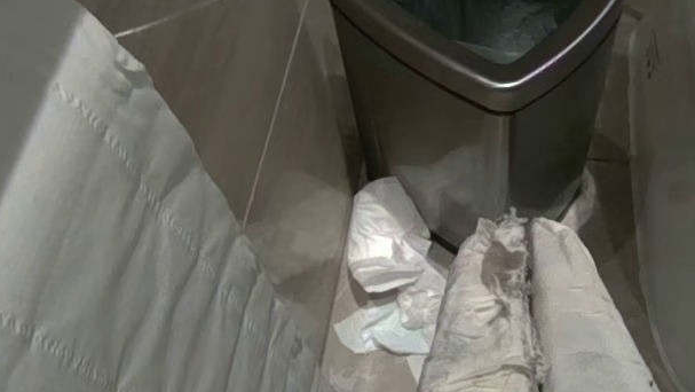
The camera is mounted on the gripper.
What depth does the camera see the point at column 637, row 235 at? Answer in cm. 80.8
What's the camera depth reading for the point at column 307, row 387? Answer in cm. 38.0
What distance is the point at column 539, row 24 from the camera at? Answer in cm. 69.9
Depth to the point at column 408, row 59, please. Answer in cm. 62.0
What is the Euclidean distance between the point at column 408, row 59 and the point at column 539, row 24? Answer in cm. 16.0
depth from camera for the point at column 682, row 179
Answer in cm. 67.3
